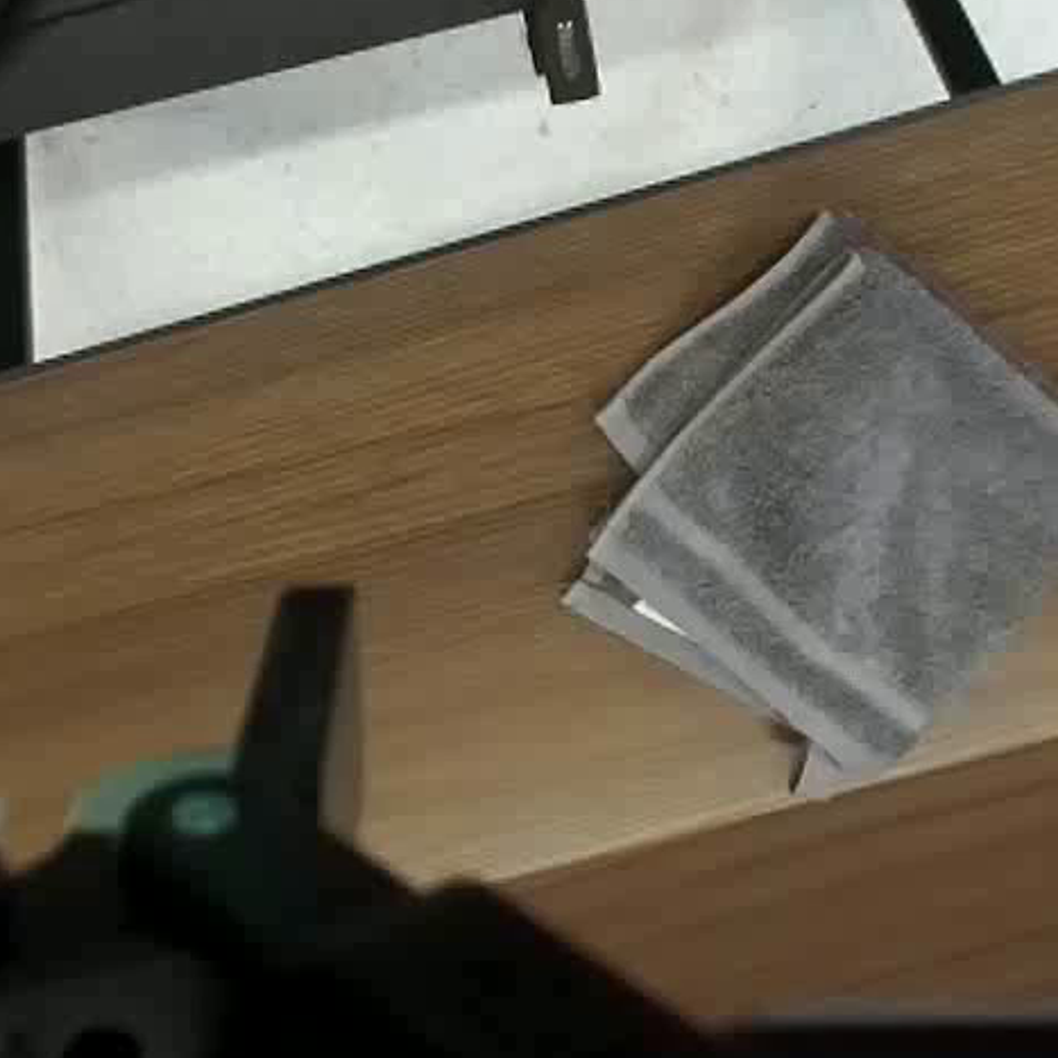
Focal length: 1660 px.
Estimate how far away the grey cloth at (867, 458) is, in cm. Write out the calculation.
Actual size ~ 18.7 cm
Opposite edges: (680, 669), (980, 333)
Apparent size = sqrt((980 - 680)**2 + (669 - 333)**2) = 450 px
Depth = focal length * actual size / apparent size = 1660 * 18.7 / 450 = 69.0 cm
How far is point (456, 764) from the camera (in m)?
0.73
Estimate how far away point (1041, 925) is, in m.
0.78
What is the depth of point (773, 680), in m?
0.70
